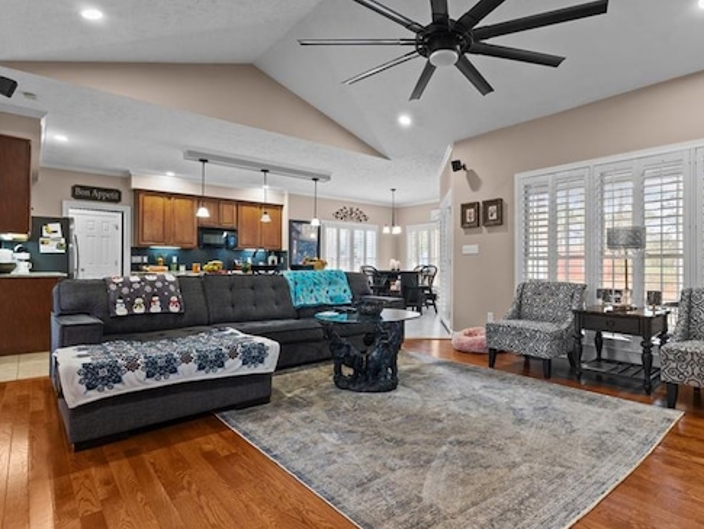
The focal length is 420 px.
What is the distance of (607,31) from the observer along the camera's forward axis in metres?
3.34

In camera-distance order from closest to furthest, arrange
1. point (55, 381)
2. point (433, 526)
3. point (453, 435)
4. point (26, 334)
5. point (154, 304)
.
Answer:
point (433, 526) < point (453, 435) < point (55, 381) < point (154, 304) < point (26, 334)

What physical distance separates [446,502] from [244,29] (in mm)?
4327

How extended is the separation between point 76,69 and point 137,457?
3.81 meters

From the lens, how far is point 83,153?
683 cm

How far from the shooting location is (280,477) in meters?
2.14

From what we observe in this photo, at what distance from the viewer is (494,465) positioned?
2134mm

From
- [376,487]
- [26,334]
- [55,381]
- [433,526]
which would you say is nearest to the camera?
[433,526]

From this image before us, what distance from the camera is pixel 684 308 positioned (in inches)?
128

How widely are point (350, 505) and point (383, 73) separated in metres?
4.31

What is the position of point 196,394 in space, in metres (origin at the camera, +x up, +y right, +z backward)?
(-0.86, -1.01, -2.91)

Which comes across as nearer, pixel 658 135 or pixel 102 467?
pixel 102 467

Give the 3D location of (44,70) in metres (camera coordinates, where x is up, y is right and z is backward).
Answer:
(1.79, -2.81, -4.22)

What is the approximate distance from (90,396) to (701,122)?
197 inches

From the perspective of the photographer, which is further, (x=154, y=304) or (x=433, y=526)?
(x=154, y=304)

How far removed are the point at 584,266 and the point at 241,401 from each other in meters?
3.54

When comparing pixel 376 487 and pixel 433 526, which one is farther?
pixel 376 487

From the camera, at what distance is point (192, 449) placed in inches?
98.8

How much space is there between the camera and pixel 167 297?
162 inches

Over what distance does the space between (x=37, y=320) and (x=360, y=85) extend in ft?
15.3

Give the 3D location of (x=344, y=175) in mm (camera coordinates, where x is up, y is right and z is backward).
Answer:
(1647, -94, -7824)

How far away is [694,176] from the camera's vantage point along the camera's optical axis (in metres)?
3.41

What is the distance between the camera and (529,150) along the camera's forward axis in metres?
4.78
